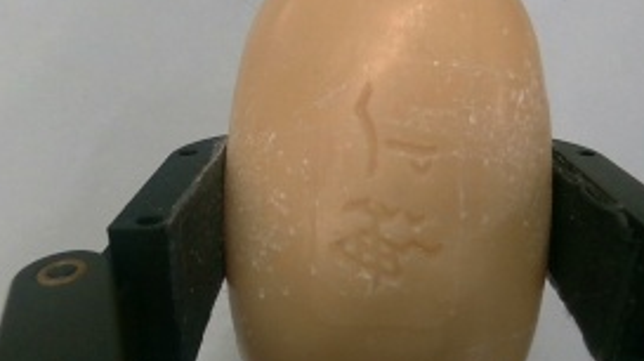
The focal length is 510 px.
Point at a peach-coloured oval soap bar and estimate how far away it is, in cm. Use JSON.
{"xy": [388, 180], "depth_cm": 7.3}
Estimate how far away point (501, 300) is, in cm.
7.9
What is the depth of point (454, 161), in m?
0.074
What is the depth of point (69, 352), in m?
0.056
